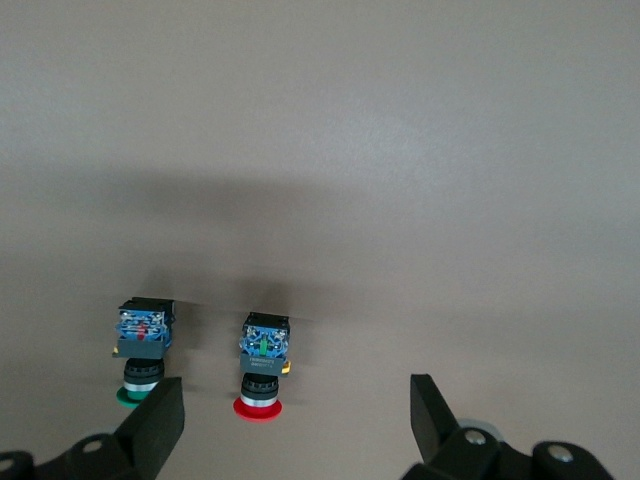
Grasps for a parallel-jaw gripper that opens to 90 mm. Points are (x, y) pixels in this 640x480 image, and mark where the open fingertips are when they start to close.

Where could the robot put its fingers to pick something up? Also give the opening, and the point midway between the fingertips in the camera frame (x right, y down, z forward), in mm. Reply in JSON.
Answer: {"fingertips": [[116, 319], [187, 327]], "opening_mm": 57, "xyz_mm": [-135, 65, 306]}

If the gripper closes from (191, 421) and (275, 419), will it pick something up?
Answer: No

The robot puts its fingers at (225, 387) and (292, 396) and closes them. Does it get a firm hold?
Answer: Yes

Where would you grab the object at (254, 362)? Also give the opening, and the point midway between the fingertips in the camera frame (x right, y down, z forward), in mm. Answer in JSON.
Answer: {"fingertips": [[230, 356], [303, 365]], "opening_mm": 60, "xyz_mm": [-45, 97, 315]}

